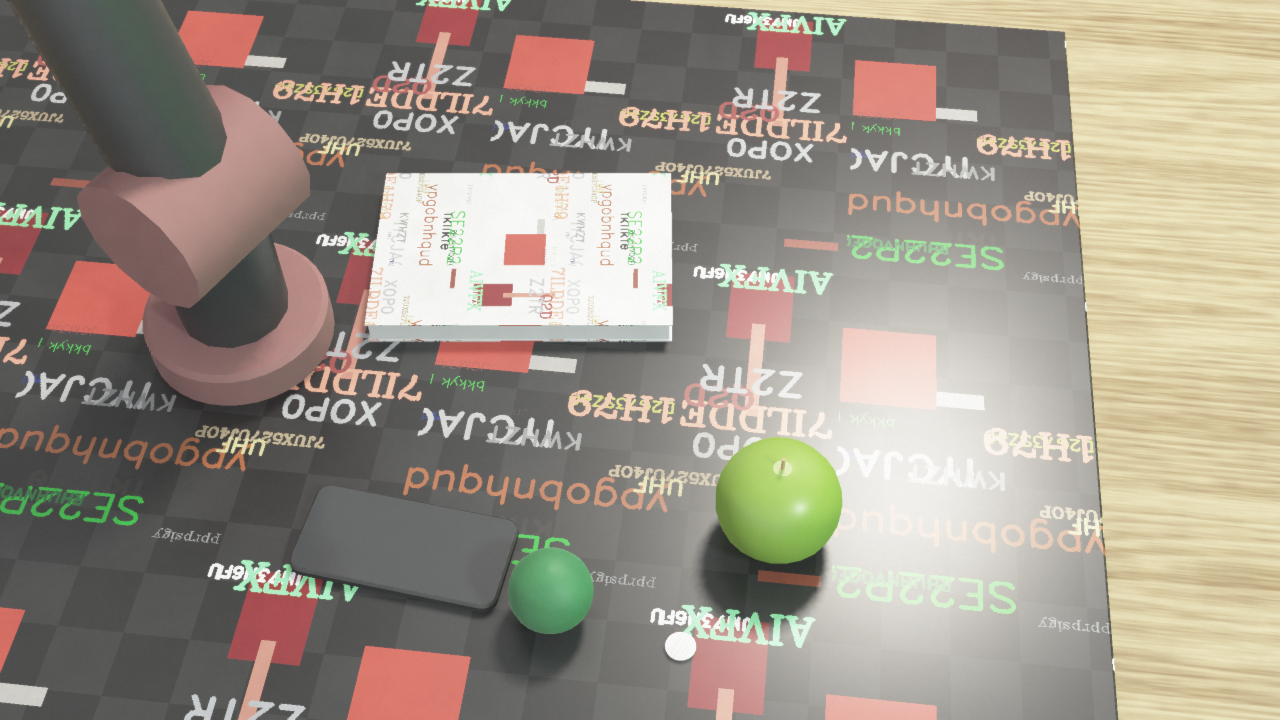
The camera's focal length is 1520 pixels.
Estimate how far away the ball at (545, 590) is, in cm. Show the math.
Physical size ≈ 5.3 cm
Endpoints: (508, 597), (592, 583)
Size in pixels = √((592 − 508)² + (597 − 583)²) = 85 px
Depth = focal length × physical size / size in pixels = 1520 × 5.3 / 85 = 94.8 cm
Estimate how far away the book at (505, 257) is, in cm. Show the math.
Physical size ≈ 22.4 cm
Endpoints: (374, 257), (671, 257)
Size in pixels = 671 − 374 = 297 px
Depth = focal length × physical size / size in pixels = 1520 × 22.4 / 297 = 114.6 cm
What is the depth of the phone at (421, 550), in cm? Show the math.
Physical size ≈ 14.3 cm
Endpoints: (302, 527), (508, 568)
Size in pixels = √((508 − 302)² + (568 − 527)²) = 210 px
Depth = focal length × physical size / size in pixels = 1520 × 14.3 / 210 = 103.5 cm
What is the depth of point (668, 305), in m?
1.117
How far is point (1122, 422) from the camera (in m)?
1.821
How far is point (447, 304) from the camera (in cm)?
111.9
